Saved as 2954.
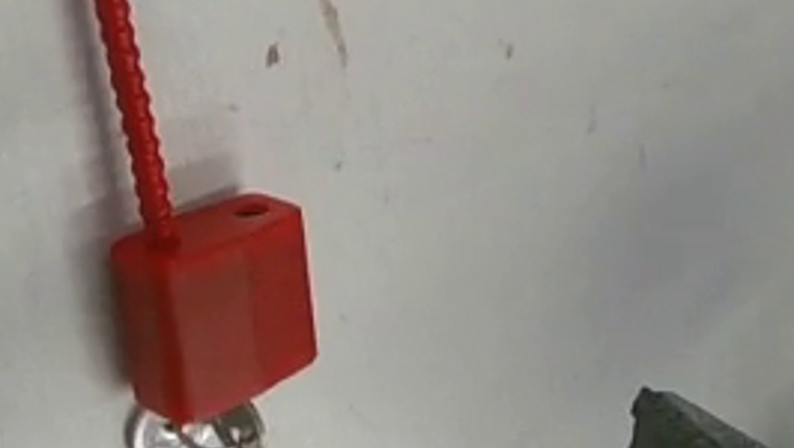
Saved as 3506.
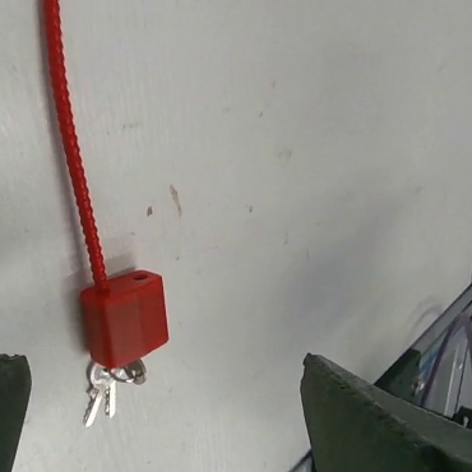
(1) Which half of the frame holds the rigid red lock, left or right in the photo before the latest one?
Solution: left
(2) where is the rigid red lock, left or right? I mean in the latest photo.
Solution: left
